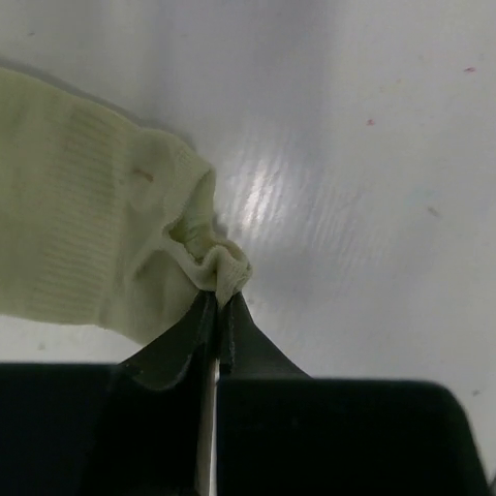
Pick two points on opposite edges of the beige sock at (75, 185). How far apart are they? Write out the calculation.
Real span ≈ 7.9 cm
Endpoints: (48, 320), (92, 102)
Span in pixels = √((92 − 48)² + (320 − 102)²) = 222 px
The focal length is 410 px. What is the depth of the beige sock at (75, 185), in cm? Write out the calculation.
Depth = focal length × real span / span in pixels = 410 × 7.9 / 222 = 14.6 cm
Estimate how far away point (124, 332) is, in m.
0.15
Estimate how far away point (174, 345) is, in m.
0.09
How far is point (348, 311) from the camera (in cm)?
17.9
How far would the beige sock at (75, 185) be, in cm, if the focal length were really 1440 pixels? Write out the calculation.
Depth = focal length × real span / span in pixels = 1440 × 7.9 / 222 = 51.2 cm
